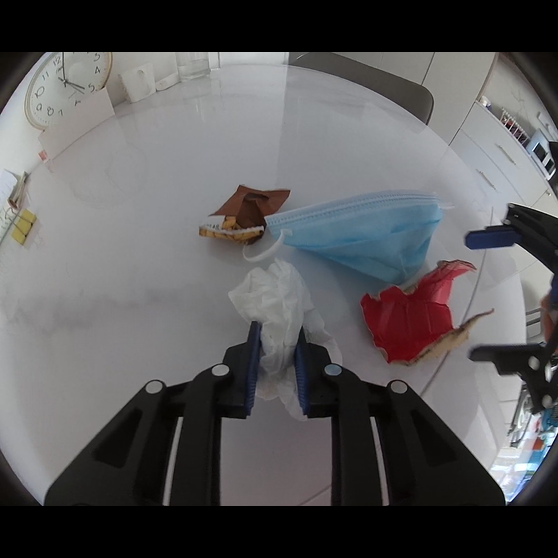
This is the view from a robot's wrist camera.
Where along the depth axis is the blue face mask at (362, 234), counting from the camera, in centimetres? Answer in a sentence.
It's about 10.8 cm away.

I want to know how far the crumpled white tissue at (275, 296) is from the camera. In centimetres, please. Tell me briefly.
Estimated at 10.7 cm.

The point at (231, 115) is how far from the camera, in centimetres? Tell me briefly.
Maybe 23.3 cm.

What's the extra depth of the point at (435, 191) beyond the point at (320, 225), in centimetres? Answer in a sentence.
The point at (435, 191) is 9.0 cm farther back.

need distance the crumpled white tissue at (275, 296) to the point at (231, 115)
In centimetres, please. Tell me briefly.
Approximately 27.6 cm.

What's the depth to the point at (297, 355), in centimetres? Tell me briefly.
Estimated at 9.1 cm.

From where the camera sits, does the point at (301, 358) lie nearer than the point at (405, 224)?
yes

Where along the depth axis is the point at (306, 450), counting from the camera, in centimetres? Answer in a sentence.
It's roughly 10.0 cm from the lens.

